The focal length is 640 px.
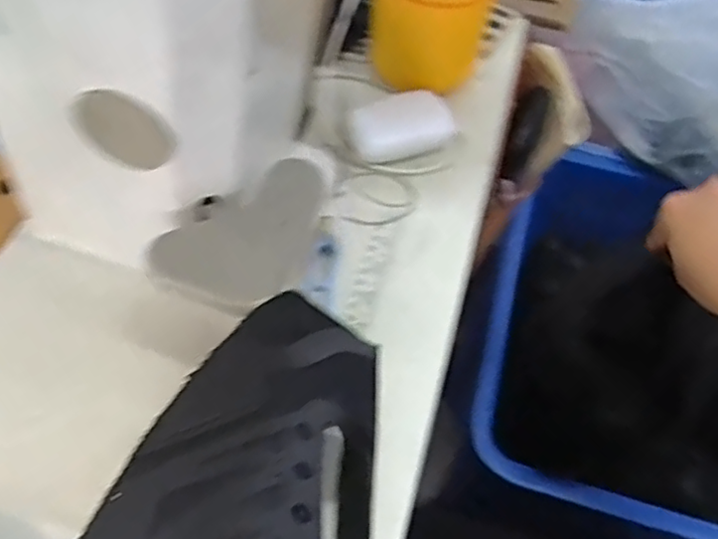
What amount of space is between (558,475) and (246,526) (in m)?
0.395

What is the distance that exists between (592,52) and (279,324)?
0.578 metres

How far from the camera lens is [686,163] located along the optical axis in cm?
69.1

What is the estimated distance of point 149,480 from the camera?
0.821 ft

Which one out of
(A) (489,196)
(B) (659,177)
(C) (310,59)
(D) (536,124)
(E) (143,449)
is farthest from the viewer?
(B) (659,177)

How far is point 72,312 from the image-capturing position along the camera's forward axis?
0.395 m

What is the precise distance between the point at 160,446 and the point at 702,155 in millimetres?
626

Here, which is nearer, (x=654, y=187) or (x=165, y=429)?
(x=165, y=429)

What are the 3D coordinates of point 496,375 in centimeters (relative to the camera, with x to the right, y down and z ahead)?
(12.5, 9.7, 58.8)

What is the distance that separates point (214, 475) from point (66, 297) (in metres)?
0.202

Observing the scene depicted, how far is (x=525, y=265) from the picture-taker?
65.7 centimetres

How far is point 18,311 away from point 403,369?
23.7 centimetres

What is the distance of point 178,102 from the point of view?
0.940ft

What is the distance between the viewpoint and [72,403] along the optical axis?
1.206ft

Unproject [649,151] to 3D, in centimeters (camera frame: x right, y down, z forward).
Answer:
(32.7, -13.2, 72.1)

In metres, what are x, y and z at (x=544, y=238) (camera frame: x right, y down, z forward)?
(0.191, -0.032, 0.660)

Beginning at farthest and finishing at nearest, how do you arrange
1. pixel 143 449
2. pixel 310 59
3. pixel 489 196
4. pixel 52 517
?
pixel 489 196 → pixel 310 59 → pixel 52 517 → pixel 143 449

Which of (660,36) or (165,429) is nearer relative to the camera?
(165,429)

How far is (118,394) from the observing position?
375mm

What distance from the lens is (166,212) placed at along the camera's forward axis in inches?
13.68

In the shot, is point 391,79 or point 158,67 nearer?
point 158,67

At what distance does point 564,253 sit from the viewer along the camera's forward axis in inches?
26.05
